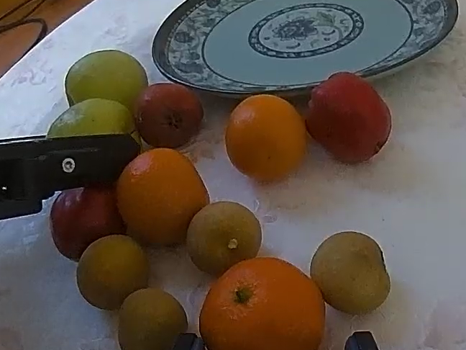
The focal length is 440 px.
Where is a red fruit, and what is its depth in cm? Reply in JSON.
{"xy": [349, 119], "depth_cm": 15.7}
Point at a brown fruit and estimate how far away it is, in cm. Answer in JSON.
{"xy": [170, 112], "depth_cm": 18.8}
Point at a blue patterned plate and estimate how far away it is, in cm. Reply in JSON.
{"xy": [282, 24], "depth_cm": 24.9}
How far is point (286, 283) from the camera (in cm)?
12.0
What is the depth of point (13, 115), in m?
0.271
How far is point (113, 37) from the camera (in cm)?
30.5
